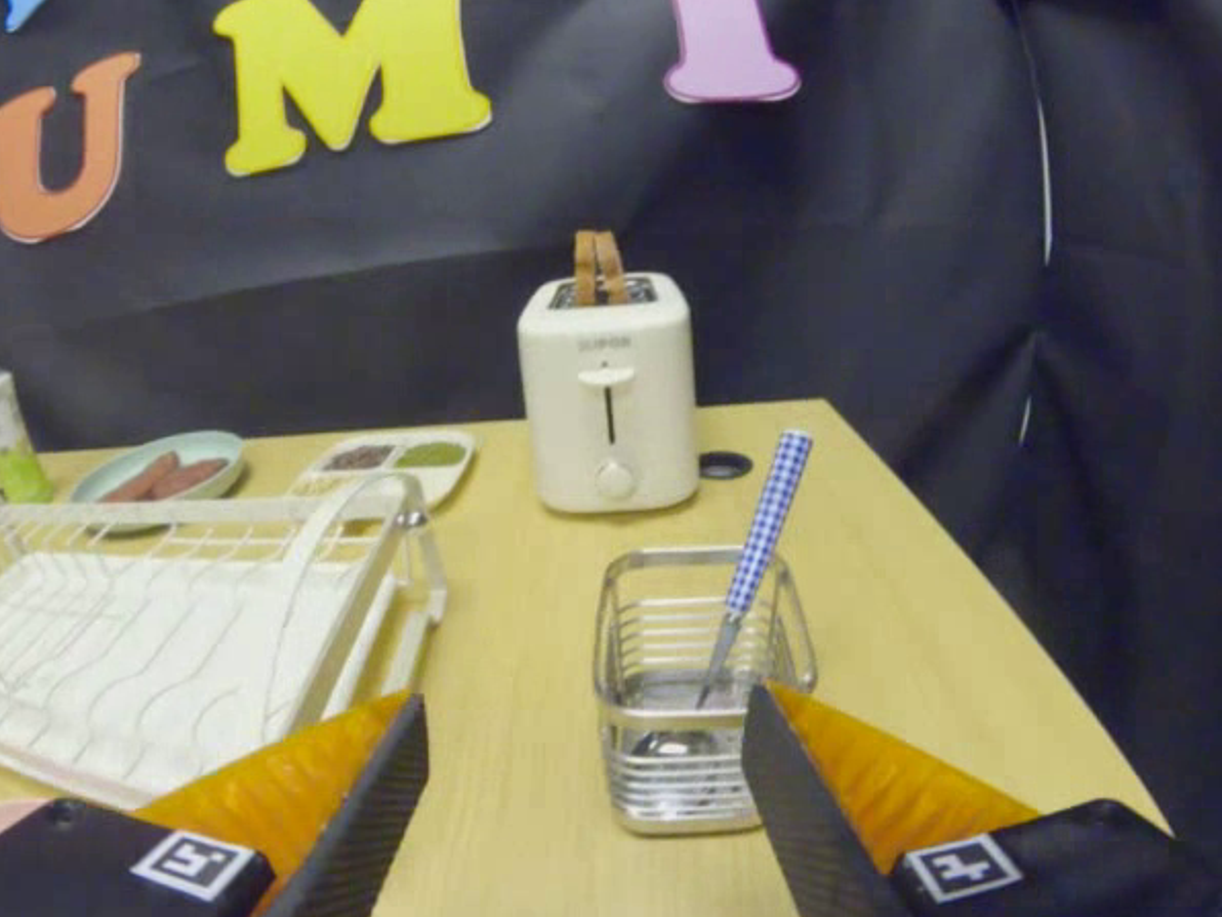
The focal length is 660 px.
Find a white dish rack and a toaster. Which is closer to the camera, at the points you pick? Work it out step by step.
White dish rack: pixel (117, 639), depth ≈ 32.3 cm
Toaster: pixel (609, 366), depth ≈ 41.8 cm
Compare the depths: 32.3 < 41.8
Closer: white dish rack
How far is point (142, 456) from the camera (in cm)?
65.1
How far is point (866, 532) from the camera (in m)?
0.426
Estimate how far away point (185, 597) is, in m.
0.372
